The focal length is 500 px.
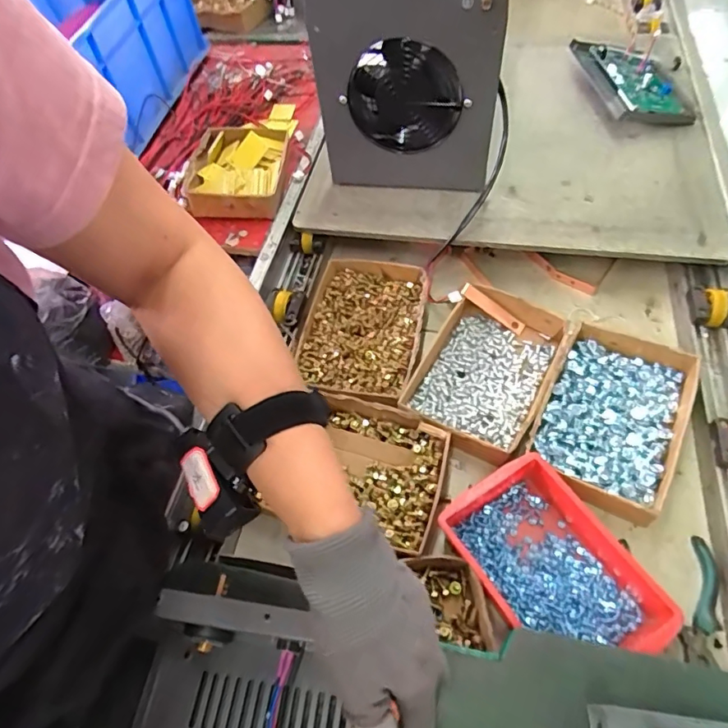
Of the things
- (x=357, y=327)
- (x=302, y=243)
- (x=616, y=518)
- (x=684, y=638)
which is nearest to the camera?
(x=684, y=638)

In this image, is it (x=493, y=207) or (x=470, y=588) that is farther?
(x=493, y=207)

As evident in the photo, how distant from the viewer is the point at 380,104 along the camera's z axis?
0.690m

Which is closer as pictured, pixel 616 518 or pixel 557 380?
pixel 616 518

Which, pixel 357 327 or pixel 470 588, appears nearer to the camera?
pixel 470 588

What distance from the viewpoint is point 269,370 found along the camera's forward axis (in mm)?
294

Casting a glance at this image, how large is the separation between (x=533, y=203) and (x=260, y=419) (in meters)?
0.610

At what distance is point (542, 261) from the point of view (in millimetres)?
766

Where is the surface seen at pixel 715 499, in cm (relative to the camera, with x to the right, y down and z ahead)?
(39.0, 15.0, 55.3)

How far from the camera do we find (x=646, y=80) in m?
0.834

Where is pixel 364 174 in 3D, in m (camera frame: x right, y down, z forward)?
(0.001, -0.292, 0.769)

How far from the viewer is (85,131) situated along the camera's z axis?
0.762 ft

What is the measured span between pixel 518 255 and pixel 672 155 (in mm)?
280

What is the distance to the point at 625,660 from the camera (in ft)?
1.330

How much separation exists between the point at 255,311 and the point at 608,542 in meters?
0.417

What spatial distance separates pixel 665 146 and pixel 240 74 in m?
0.808

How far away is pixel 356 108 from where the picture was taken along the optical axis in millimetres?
711

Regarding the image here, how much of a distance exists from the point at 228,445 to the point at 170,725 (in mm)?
272

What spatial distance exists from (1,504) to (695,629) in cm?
57.4

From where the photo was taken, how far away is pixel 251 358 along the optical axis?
0.292 meters

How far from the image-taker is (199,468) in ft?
1.055

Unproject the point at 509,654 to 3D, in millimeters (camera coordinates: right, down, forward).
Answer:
(122, 245, 421)

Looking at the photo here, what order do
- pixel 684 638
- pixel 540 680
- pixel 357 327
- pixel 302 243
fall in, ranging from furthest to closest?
pixel 302 243 > pixel 357 327 > pixel 684 638 > pixel 540 680
